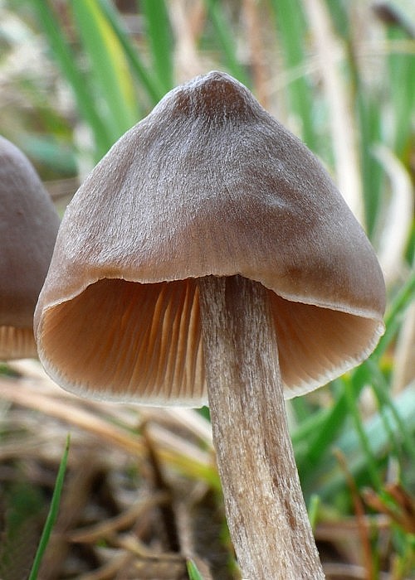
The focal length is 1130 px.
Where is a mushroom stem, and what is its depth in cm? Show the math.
Location: (253, 432)
Endpoints: (226, 278), (280, 577)
Apparent size = √((280 - 226)² + (577 - 278)²) = 304 px
Physical size ≈ 2.1 cm
Distance = focal length · physical size / apparent size = 1130 · 2.1 / 304 = 7.8 cm
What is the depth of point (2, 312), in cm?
8.9
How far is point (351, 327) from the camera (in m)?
0.09
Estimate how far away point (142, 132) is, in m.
0.08
